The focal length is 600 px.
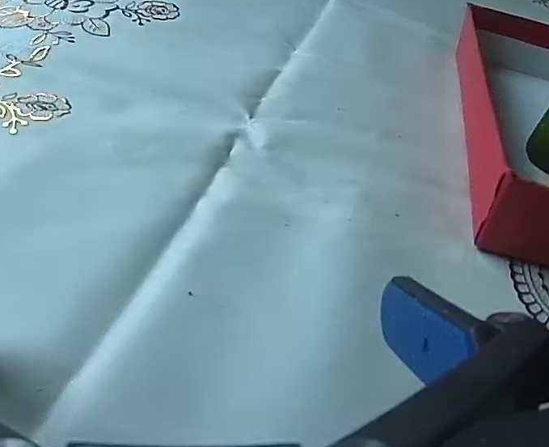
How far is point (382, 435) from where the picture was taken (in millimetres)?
71

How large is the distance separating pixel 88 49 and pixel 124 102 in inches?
2.17

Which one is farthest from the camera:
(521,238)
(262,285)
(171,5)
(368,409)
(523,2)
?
(523,2)

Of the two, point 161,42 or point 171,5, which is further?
point 171,5

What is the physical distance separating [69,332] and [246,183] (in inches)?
3.64

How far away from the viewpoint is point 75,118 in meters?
0.239

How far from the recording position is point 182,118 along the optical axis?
9.89 inches

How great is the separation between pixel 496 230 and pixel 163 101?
0.151m

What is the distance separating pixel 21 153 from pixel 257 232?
0.314 feet

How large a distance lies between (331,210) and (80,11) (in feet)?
0.658

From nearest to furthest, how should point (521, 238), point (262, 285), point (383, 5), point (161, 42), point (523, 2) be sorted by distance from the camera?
1. point (262, 285)
2. point (521, 238)
3. point (161, 42)
4. point (383, 5)
5. point (523, 2)

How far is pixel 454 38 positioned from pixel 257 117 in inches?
7.22

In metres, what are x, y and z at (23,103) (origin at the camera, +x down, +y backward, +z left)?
(-0.051, -0.242, 0.109)

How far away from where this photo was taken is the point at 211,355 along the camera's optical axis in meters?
0.165

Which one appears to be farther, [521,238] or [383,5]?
[383,5]

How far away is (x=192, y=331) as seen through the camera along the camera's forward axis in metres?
0.171

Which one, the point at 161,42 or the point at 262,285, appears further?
the point at 161,42

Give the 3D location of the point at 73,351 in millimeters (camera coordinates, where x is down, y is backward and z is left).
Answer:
(36, -157, 54)

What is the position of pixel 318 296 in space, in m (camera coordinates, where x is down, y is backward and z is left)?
(0.023, -0.189, -0.014)

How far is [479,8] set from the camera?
0.334 metres

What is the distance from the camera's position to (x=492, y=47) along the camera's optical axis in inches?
13.50

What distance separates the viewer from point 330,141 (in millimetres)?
256

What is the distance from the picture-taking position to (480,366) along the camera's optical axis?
0.287 ft
